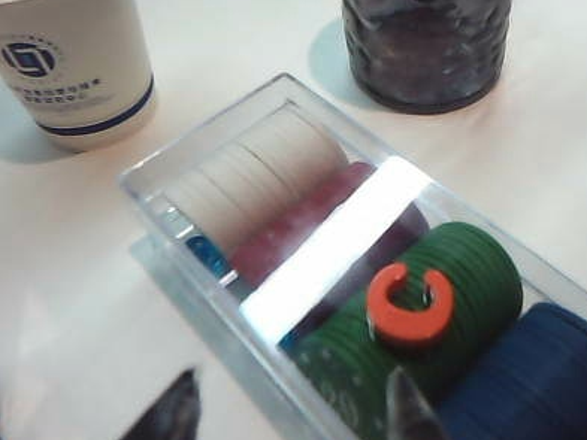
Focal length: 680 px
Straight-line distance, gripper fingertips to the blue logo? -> 20.4 centimetres
